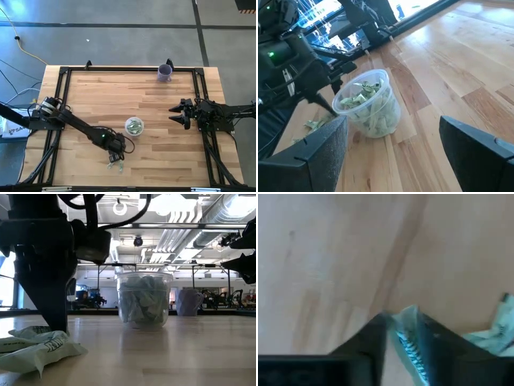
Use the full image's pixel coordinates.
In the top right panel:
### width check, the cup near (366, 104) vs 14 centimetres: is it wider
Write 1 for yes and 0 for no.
0

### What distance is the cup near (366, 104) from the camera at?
25.8 centimetres

